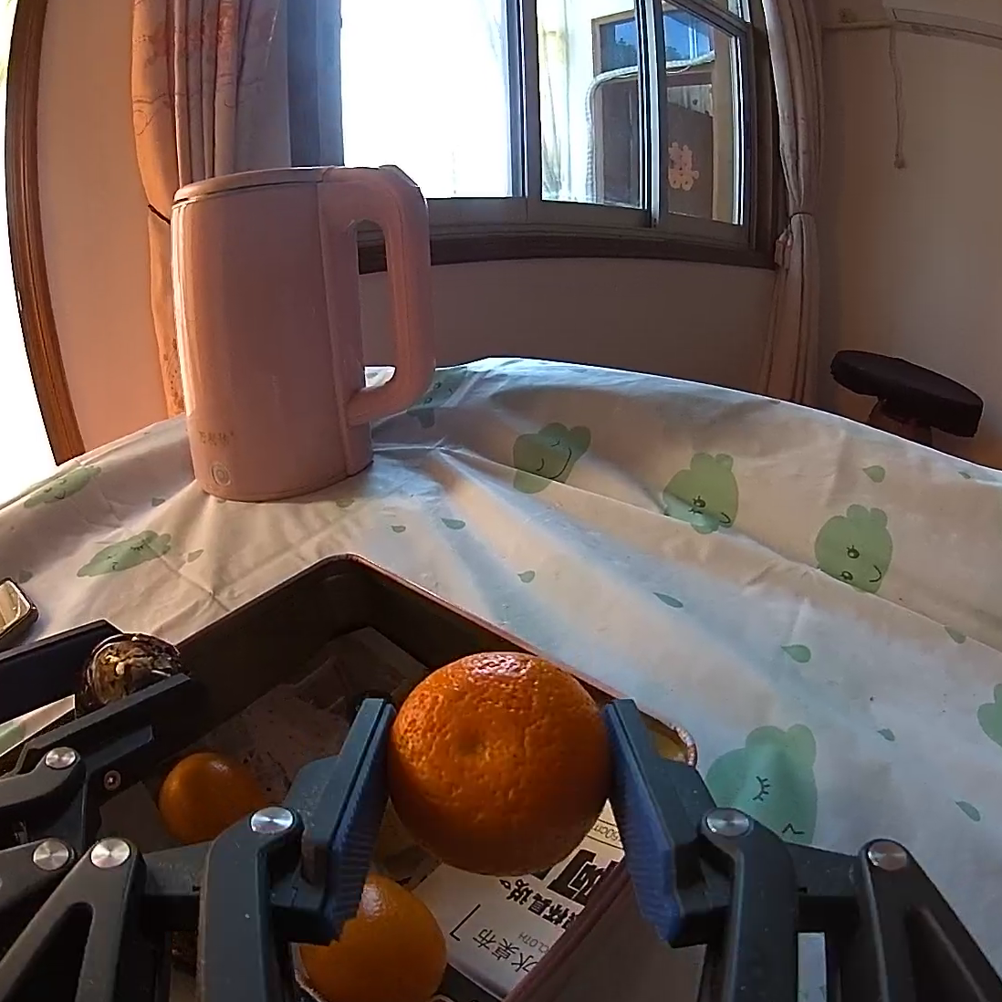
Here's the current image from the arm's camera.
Input: Estimate the camera's range to the white cloth located at (717, 496). Give it in inches.
Output: Looks like 11.6 inches.
Input: I'd like to know the width of the orange located at (499, 744). Give it in inches.
Output: Probably around 1.7 inches.
